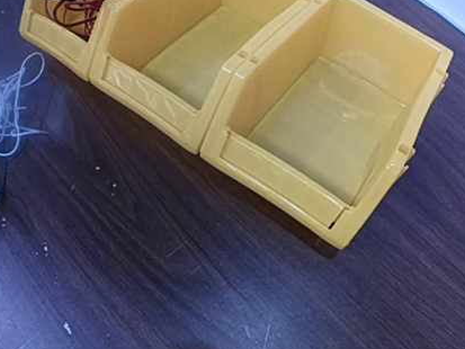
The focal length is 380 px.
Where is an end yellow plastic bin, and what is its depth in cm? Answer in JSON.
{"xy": [316, 122], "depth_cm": 32.2}
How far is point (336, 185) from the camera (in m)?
0.30
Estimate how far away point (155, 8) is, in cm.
29.2
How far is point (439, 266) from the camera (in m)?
0.28
